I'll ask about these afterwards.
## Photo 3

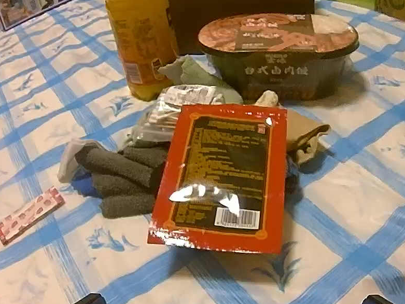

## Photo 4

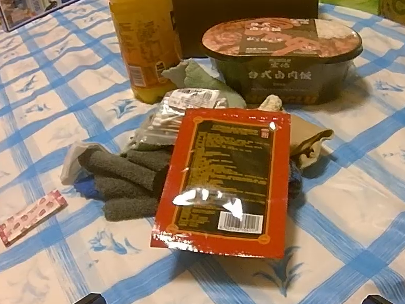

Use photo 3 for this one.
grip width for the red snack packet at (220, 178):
11.0 cm
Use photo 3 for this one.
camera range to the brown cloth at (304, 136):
40.4 cm
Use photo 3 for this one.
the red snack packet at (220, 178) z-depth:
34.2 cm
